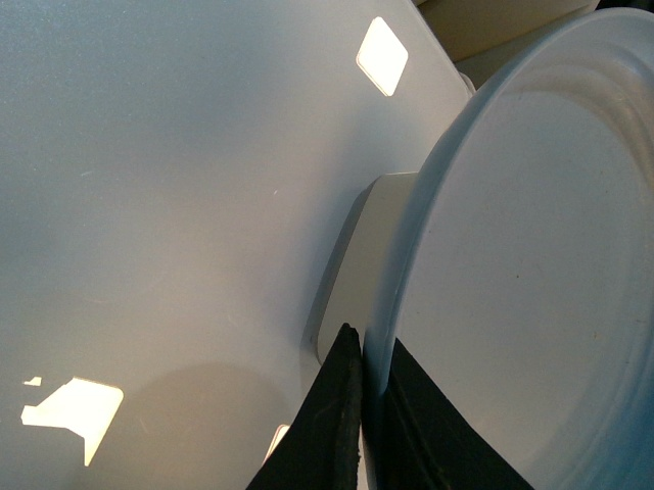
closer to viewer the spot at pixel (404,468) vs the spot at pixel (148,460): The spot at pixel (404,468)
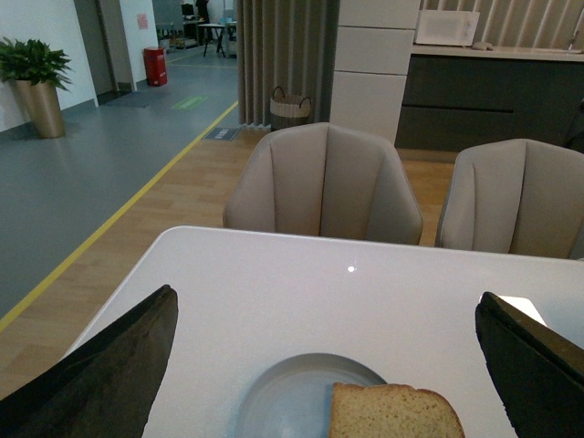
closer to viewer the spot at pixel (380,236) vs the spot at pixel (540,386): The spot at pixel (540,386)
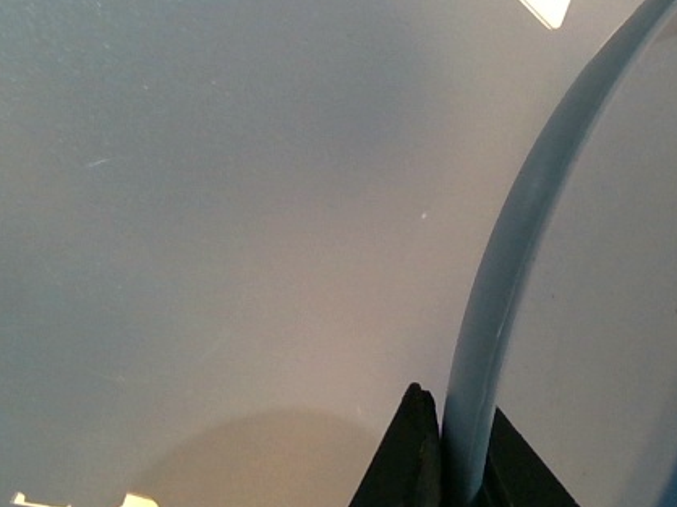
closer to viewer the spot at pixel (397,204) vs the spot at pixel (229,352): The spot at pixel (229,352)
